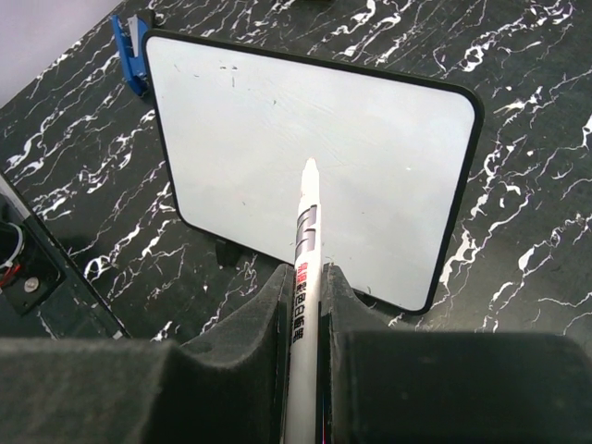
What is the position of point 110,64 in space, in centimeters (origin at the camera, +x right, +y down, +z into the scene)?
(-29.2, -25.0, 66.0)

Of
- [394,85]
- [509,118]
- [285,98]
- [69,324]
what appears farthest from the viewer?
[69,324]

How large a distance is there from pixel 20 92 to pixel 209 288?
508mm

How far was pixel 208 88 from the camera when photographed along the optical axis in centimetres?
35.1

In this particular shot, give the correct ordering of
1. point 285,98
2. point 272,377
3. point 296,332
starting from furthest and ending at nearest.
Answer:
1. point 285,98
2. point 296,332
3. point 272,377

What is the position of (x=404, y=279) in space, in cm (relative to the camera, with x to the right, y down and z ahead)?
(9.3, 4.9, 33.6)

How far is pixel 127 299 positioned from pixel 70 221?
6.02 inches

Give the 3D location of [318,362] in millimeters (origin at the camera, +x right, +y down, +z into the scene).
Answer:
(7, 39, 111)

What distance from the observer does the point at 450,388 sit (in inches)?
1.17

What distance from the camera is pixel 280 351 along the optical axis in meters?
0.098

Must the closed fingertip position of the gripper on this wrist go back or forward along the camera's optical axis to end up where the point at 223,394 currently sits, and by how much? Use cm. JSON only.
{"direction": "back", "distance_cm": 9.9}

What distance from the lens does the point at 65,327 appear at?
0.498 metres

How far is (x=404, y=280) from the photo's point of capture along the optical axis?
13.25 inches

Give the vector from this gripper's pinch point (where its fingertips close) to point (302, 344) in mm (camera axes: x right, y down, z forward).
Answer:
(-3, 16, -33)

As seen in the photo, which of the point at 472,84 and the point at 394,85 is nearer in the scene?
the point at 394,85

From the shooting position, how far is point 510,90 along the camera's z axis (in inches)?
17.73

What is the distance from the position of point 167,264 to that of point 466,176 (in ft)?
1.174

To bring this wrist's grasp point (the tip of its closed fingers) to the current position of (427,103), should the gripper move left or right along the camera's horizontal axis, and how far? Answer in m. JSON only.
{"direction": "right", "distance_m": 0.081}

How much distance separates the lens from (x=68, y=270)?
53.0 cm

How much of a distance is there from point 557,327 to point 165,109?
419 mm

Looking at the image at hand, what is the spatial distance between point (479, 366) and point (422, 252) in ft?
0.951

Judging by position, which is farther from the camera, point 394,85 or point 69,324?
point 69,324

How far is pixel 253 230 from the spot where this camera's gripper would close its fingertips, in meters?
0.270

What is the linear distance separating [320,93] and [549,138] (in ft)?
0.936

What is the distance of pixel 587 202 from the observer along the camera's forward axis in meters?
0.379

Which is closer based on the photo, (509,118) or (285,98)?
(285,98)

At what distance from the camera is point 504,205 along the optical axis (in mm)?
402
